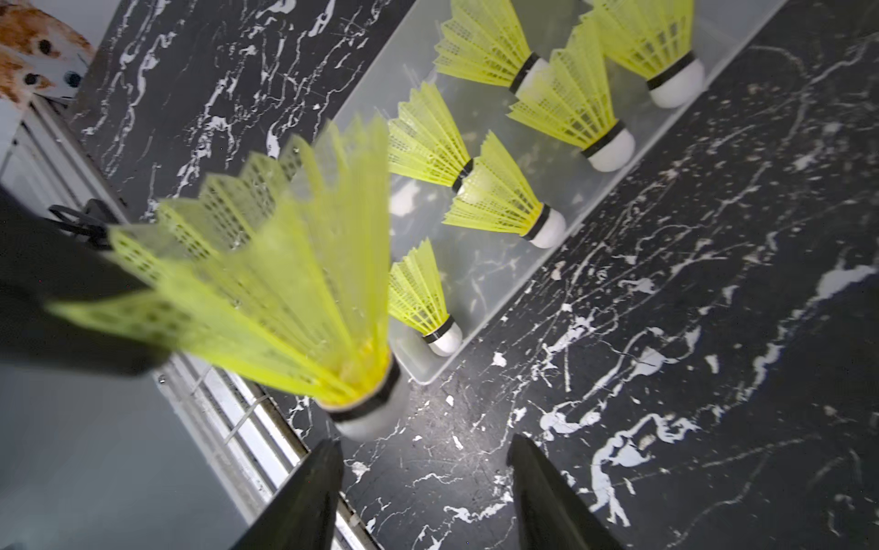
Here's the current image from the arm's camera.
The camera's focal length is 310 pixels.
The neon yellow-green plastic shuttlecock at (428, 155) is approximately two inches in width.
